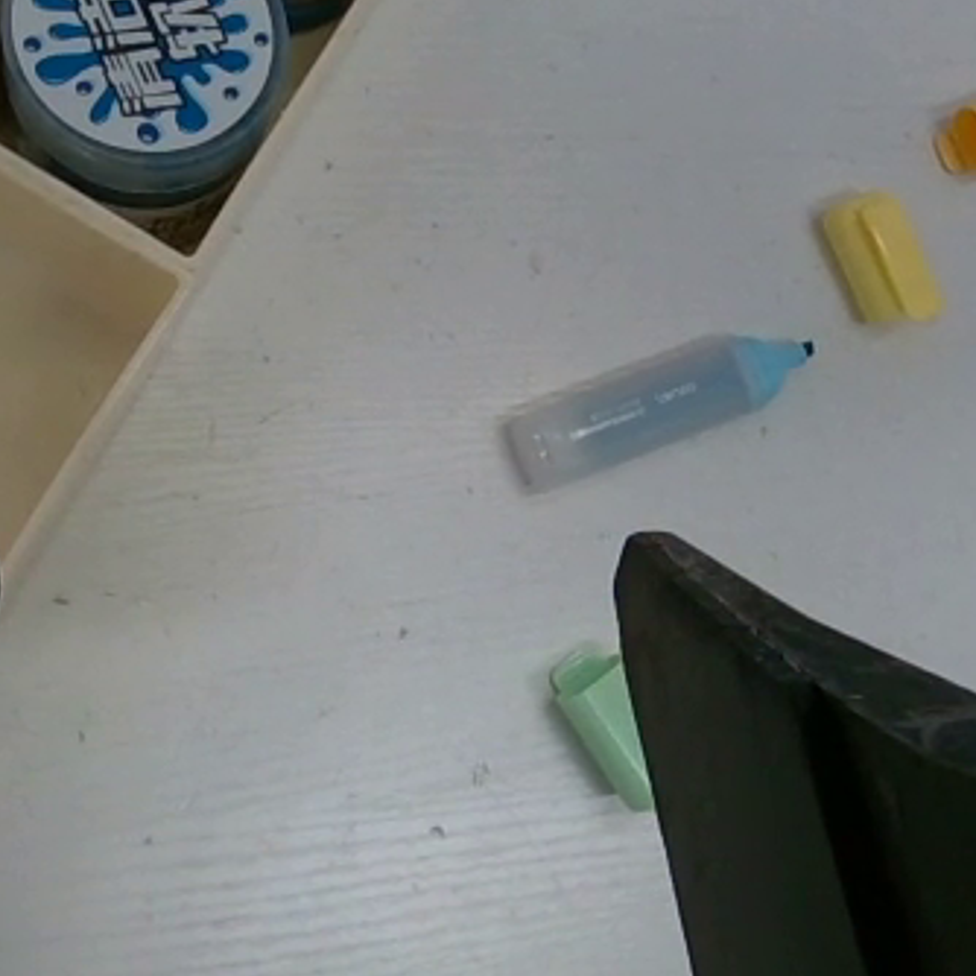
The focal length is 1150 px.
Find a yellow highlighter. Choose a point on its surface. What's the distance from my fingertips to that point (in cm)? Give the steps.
Where the fingertips would meet: pixel (299, 555), depth ≈ 14.9 cm
Yellow highlighter: pixel (872, 238), depth ≈ 35.8 cm
Forward = object depth - fingertip depth = 35.8 - 14.9 = 20.9 cm
Right of the fingertips ≈ 17.2 cm
Down from the fingertips ≈ -7.6 cm
Straight-line distance = √(forward² + right² + down²) = √(20.9² + 17.2² + (-7.6)²) = 28.1 cm
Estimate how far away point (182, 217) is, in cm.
28.4
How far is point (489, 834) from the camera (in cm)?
32.2
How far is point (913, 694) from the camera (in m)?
0.089
